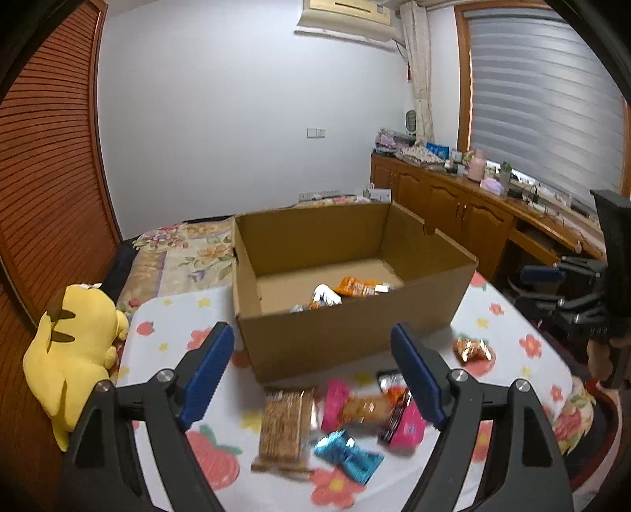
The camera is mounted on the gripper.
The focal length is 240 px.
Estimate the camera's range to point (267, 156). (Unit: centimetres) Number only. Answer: 190.9
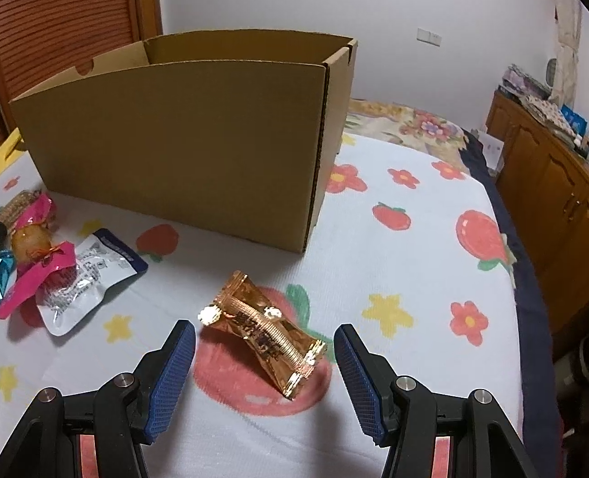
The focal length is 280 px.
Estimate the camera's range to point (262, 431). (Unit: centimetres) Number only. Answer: 11.1
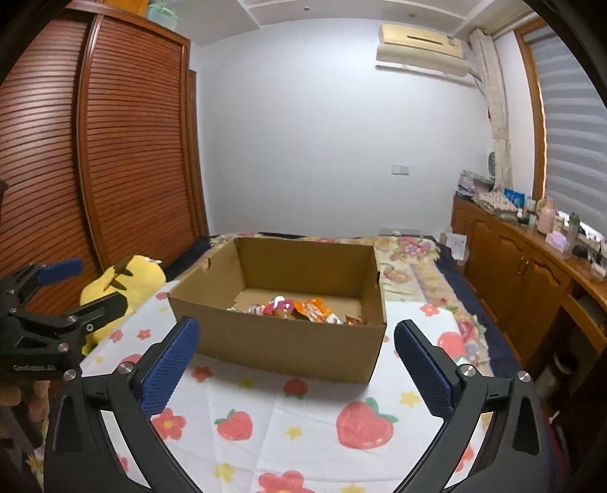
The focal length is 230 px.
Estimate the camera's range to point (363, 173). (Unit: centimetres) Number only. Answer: 197.6
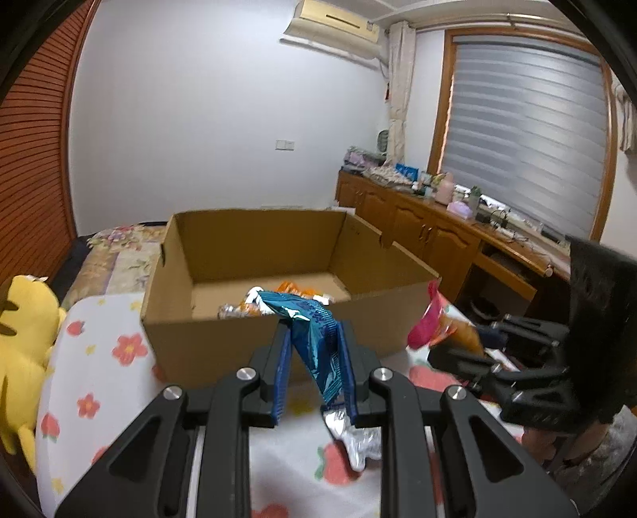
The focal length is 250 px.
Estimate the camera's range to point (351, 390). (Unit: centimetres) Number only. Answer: 7.4
